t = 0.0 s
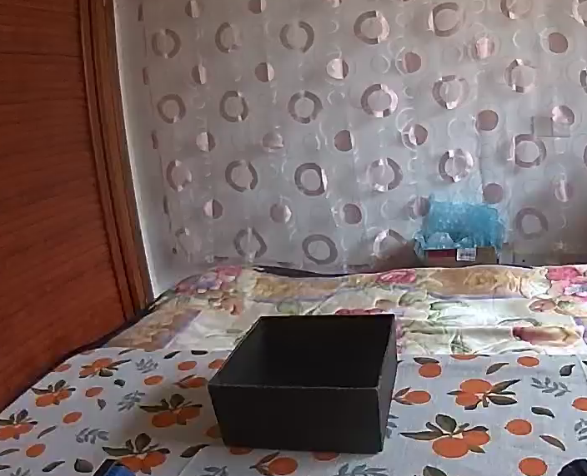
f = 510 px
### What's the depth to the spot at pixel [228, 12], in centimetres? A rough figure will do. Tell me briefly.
Roughly 219 cm from the viewpoint.

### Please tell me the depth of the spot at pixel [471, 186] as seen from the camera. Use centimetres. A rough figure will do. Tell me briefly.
It's about 214 cm away.

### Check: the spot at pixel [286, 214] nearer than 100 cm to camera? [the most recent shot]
No

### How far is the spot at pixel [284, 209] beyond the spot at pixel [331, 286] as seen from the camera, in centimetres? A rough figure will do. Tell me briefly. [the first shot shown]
Close to 78 cm.

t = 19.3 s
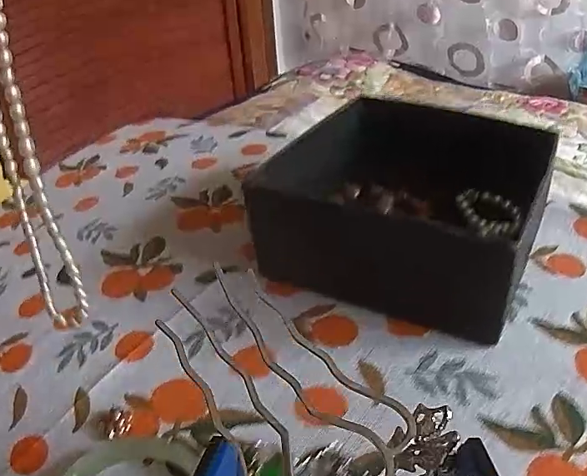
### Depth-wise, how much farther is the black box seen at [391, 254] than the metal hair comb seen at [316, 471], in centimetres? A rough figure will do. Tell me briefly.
The black box seen at [391, 254] is farther by 4 cm.

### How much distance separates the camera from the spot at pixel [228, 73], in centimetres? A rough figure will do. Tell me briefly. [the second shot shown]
I'd estimate 137 cm.

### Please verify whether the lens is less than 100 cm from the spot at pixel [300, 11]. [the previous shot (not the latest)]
No

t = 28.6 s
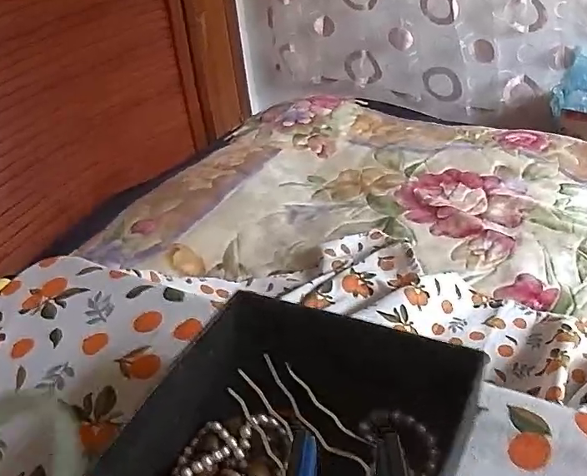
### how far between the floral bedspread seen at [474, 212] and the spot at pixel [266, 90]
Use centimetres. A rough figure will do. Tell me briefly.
I'd say 160 cm.

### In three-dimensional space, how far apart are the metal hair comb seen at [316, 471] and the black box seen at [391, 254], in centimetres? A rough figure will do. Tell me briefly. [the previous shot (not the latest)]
Around 9 cm, point to point.

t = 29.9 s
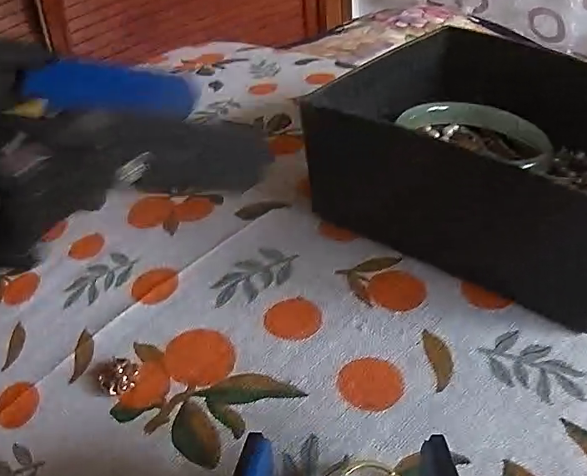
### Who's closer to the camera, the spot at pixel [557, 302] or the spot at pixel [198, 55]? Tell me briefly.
Going with the spot at pixel [557, 302].

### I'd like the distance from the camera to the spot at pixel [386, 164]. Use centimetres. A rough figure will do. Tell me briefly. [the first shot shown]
Depth: 219 cm.

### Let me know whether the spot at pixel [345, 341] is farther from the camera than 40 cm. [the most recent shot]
No

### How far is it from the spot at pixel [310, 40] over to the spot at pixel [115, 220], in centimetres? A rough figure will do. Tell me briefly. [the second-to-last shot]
I get 145 cm.

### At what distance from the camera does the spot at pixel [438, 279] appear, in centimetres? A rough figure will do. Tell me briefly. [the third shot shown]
I'd estimate 71 cm.

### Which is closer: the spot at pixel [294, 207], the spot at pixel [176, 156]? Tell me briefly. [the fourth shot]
The closer one is the spot at pixel [176, 156].

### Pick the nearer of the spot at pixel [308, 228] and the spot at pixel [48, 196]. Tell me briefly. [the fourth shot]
Should be the spot at pixel [48, 196].

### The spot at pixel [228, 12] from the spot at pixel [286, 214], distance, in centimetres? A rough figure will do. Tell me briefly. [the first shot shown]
They're about 99 cm apart.

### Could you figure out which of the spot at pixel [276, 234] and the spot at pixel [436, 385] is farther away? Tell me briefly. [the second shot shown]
The spot at pixel [276, 234] is further away.

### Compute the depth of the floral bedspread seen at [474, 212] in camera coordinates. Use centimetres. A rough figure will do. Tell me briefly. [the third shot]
93 cm.

